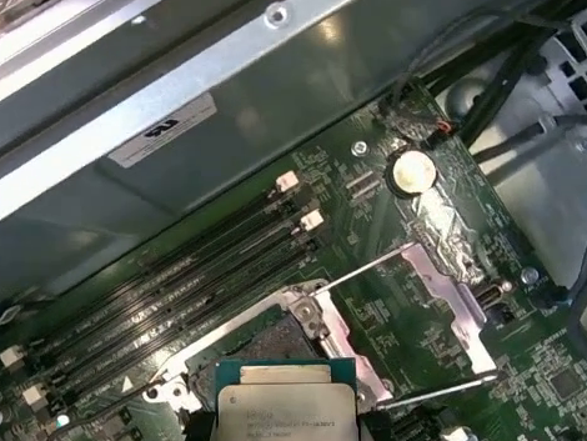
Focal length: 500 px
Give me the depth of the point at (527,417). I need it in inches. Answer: It's roughly 9.3 inches from the lens.
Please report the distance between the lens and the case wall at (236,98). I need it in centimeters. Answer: About 13.9 centimeters.
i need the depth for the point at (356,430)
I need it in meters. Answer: The camera is 0.147 meters from the point at (356,430).
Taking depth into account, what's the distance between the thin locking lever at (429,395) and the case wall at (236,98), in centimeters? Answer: I get 17.0 centimeters.
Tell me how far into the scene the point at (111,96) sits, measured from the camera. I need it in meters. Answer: I'd say 0.090 meters.
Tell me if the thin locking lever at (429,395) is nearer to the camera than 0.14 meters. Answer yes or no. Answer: no
